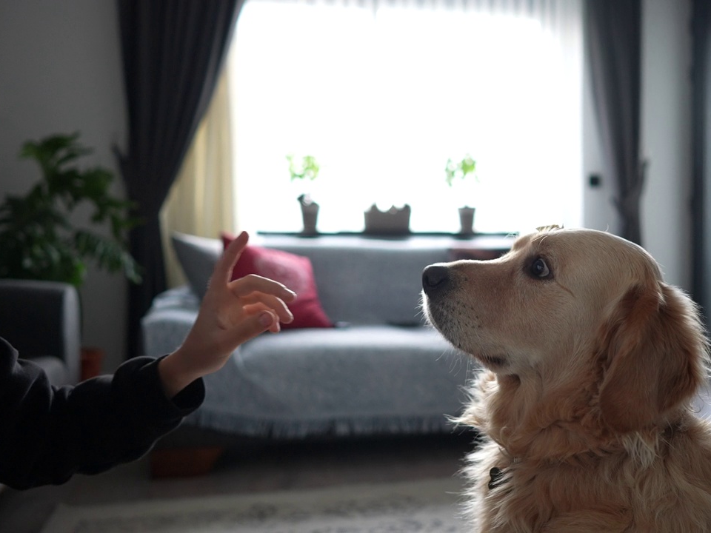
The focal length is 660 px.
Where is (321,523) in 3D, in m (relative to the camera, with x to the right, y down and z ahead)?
(-0.10, 0.78, 2.02)

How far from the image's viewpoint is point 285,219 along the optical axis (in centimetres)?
432

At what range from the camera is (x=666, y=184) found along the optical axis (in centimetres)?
479

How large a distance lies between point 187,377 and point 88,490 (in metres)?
1.75

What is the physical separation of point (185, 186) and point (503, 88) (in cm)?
222

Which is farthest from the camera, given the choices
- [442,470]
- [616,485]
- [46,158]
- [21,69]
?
[21,69]

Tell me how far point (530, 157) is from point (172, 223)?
2460mm

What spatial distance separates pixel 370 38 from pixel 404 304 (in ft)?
6.60

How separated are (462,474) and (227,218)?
8.07ft

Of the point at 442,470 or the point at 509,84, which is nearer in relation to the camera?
the point at 442,470

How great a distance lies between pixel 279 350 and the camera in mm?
2511

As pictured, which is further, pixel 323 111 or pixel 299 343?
pixel 323 111

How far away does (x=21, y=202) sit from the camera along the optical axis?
11.0 feet

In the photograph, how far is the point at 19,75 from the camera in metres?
4.13

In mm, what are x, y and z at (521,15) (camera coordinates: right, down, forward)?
(1140, -1731, 4514)

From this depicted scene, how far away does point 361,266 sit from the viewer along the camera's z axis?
3.32 m

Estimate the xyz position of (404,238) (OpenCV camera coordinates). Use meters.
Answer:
(0.28, -0.16, 3.79)

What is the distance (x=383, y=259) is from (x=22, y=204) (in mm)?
1783

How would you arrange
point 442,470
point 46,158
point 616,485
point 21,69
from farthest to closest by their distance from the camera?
point 21,69
point 46,158
point 442,470
point 616,485

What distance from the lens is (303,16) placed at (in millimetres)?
4281

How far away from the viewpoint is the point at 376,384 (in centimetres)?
253

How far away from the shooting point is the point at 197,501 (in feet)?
7.33

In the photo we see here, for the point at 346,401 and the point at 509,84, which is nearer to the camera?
the point at 346,401
